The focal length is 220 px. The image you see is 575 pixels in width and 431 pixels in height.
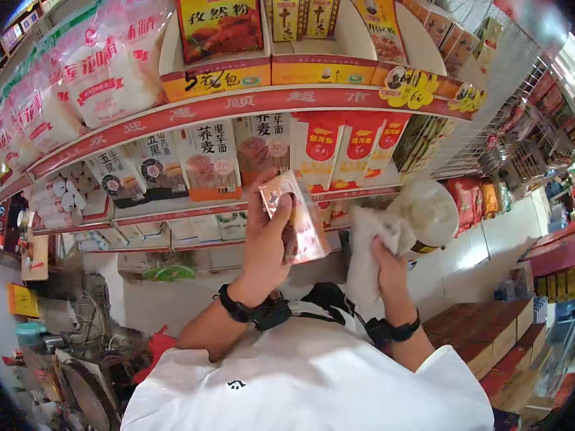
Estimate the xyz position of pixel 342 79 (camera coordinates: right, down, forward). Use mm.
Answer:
(66, -163, 223)

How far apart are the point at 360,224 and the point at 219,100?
25.5 cm

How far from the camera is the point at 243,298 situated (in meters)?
0.292

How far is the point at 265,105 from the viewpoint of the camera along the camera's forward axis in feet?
0.830

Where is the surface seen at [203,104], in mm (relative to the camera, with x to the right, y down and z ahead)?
(-102, -133, 228)

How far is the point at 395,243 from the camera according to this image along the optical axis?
0.307m

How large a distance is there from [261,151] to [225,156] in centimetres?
8.7

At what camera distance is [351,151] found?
455 millimetres

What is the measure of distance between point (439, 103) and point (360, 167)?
263mm

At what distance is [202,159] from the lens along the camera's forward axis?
1.550 ft

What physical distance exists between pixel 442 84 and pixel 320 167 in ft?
1.018

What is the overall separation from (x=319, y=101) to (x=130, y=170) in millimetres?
492

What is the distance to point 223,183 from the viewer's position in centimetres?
52.1

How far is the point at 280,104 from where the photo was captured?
0.840 feet

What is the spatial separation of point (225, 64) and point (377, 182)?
0.534m

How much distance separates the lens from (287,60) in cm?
19.2

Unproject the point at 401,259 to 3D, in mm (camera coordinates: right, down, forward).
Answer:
(179, 70, 309)

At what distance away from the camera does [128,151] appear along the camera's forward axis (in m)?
0.424
